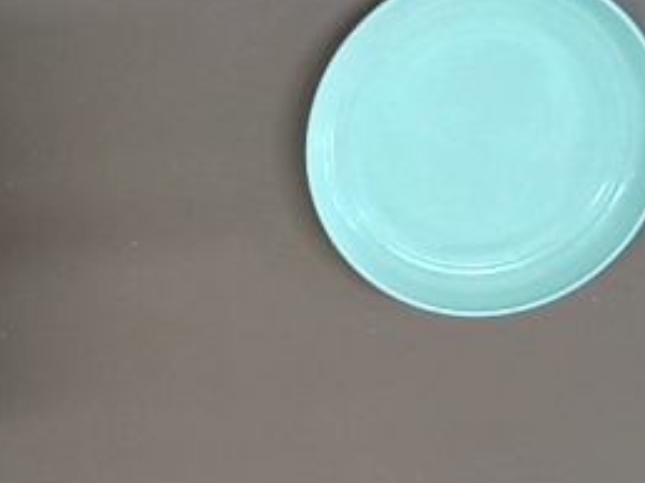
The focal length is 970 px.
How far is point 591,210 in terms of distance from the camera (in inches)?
22.14

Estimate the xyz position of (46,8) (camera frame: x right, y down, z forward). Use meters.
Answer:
(-0.150, -0.127, 0.511)

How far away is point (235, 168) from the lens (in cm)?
54.9

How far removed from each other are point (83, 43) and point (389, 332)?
0.248 m

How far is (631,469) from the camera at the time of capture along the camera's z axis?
63.6 centimetres

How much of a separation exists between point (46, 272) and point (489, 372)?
276mm

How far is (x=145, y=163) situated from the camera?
544 mm

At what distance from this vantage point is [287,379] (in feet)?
1.964

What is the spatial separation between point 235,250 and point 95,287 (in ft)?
0.283

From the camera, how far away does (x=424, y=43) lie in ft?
1.714

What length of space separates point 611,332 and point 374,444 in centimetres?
16.1

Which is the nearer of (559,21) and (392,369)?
(559,21)

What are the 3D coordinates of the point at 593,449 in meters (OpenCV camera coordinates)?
(0.171, 0.131, 0.629)

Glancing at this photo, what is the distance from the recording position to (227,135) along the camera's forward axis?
542 mm

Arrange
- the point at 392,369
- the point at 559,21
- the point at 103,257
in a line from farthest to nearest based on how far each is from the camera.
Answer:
the point at 392,369 > the point at 103,257 > the point at 559,21

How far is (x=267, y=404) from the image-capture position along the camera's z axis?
604 millimetres

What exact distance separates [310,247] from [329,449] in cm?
13.7

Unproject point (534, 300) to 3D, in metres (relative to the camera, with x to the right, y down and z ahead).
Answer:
(0.122, 0.033, 0.570)

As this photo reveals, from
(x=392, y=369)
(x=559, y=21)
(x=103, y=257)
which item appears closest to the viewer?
(x=559, y=21)

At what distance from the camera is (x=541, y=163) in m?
0.552

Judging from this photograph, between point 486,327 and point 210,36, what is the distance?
9.47 inches

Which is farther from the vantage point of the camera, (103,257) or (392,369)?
(392,369)
